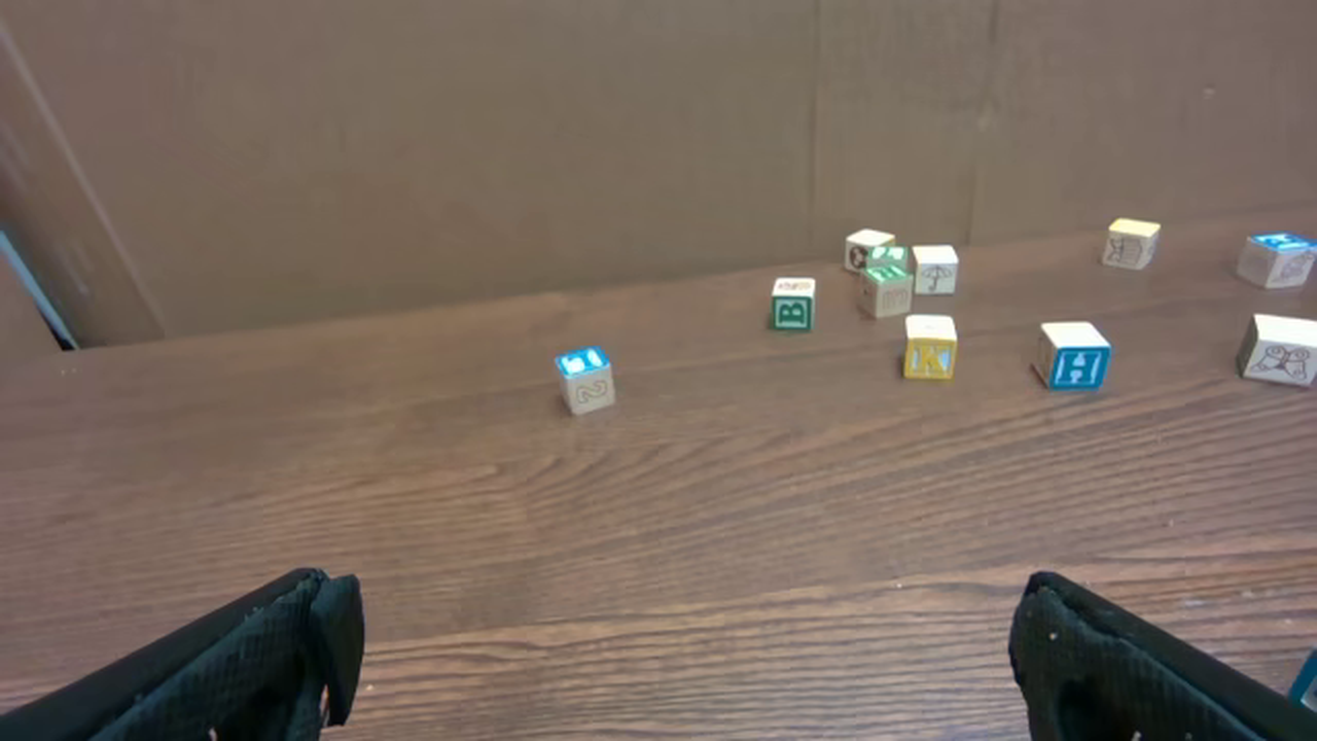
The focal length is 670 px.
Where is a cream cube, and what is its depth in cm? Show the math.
Location: (1278, 256)
Edges: (1276, 233), (1276, 287)
Span in pixels = 287 − 233 = 54 px
True span ≈ 3.9 cm
Depth = focal length × true span / span in pixels = 670 × 3.9 / 54 = 48.4 cm
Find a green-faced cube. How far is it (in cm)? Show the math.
Location: (793, 289)
Edges: (793, 278), (793, 330)
Span in pixels = 330 − 278 = 52 px
True span ≈ 3.9 cm
Depth = focal length × true span / span in pixels = 670 × 3.9 / 52 = 50.2 cm
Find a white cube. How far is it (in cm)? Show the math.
Location: (1278, 348)
Edges: (1274, 380), (1282, 317)
Span in pixels = √((1282 − 1274)² + (380 − 317)²) = 64 px
True span ≈ 3.8 cm
Depth = focal length × true span / span in pixels = 670 × 3.8 / 64 = 39.8 cm
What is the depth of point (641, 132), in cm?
57.4
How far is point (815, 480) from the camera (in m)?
0.362
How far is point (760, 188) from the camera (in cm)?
59.8
